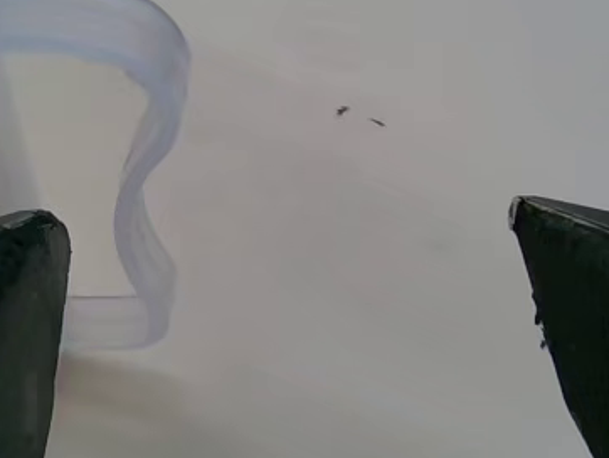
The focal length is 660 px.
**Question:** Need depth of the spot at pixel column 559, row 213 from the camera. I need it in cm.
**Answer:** The spot at pixel column 559, row 213 sits about 9.0 cm away.

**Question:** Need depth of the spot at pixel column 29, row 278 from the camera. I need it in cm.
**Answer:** The spot at pixel column 29, row 278 sits about 7.7 cm away.

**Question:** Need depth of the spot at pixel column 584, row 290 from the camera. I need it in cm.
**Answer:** The spot at pixel column 584, row 290 sits about 8.3 cm away.

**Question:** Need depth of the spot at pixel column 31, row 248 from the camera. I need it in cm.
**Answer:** The spot at pixel column 31, row 248 sits about 8.0 cm away.

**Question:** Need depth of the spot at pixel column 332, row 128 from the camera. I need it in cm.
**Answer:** The spot at pixel column 332, row 128 sits about 20.3 cm away.

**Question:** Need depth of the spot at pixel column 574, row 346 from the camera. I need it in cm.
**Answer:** The spot at pixel column 574, row 346 sits about 8.6 cm away.

